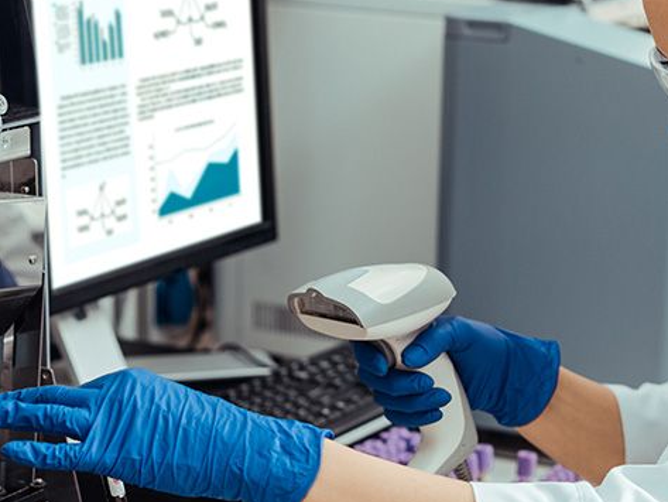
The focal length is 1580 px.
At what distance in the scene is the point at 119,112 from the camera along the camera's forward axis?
61.1 inches

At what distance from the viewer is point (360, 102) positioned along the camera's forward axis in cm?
191

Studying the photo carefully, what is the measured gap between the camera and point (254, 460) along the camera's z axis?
103 cm

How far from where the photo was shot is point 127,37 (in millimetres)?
1549

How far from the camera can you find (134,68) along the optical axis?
156 cm

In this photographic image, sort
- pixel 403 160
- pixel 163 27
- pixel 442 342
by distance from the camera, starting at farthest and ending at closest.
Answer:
1. pixel 403 160
2. pixel 163 27
3. pixel 442 342

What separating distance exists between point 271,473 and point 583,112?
0.84 m

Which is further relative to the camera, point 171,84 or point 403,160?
point 403,160

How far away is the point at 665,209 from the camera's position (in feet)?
5.60

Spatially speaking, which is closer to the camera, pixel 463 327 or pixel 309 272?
pixel 463 327

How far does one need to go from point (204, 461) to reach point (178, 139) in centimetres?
66

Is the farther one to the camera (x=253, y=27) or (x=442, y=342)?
(x=253, y=27)

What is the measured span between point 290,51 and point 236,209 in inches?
12.0

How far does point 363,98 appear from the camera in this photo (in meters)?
1.91

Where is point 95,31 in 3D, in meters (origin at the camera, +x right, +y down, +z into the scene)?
(-0.22, -0.21, 1.51)

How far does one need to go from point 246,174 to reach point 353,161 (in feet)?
0.77

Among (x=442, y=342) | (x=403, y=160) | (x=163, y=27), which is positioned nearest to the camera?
(x=442, y=342)

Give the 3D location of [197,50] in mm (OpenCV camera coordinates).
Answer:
(-140, -206, 1642)

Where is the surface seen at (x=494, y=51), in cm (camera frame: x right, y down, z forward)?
(18, -23, 179)

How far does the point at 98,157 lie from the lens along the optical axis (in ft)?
5.03

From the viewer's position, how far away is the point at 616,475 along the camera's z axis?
1040mm

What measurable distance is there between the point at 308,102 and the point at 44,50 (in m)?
0.54

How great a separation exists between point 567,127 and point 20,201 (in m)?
0.92
